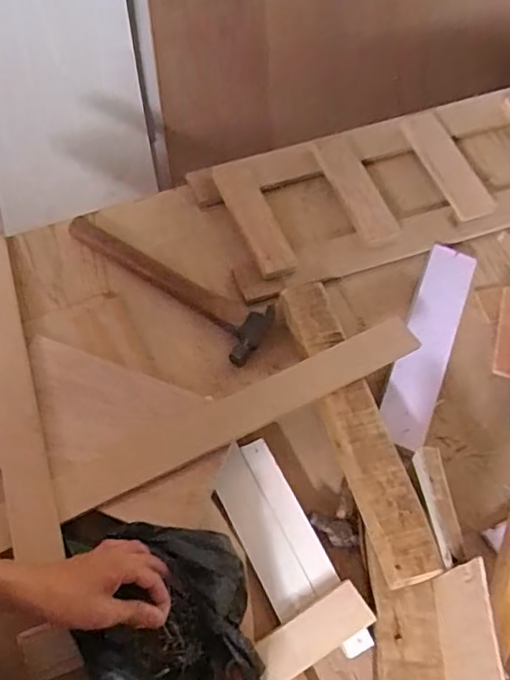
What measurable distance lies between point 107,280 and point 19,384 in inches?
7.35

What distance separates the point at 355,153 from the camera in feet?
3.05

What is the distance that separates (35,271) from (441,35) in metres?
1.36

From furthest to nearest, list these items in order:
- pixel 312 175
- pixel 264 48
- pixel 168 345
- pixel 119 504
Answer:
pixel 264 48, pixel 312 175, pixel 168 345, pixel 119 504

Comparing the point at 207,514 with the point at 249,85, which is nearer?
the point at 207,514

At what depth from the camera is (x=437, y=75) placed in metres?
1.70

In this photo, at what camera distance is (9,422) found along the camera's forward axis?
631mm

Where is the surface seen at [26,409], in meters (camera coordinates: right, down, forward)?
(-0.267, 0.082, 0.643)

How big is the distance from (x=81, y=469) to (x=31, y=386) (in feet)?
0.42

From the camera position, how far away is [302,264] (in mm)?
826

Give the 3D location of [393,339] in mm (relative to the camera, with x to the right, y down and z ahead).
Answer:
(157, 3, 721)

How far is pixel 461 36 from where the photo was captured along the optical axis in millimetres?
1660

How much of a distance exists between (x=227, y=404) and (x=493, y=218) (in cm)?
50.8

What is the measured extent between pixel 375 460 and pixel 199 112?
1.14 metres

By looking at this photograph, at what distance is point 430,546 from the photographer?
0.61 metres

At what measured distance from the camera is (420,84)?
170.7 cm

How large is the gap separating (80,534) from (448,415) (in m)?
0.47

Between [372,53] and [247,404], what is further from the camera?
[372,53]

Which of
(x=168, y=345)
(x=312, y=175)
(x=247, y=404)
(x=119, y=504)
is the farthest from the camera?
(x=312, y=175)

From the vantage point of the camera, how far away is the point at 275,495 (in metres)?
0.66

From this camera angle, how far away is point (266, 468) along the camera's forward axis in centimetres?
66.9

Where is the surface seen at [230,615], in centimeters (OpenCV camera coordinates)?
(-2.5, 27.4, 56.1)
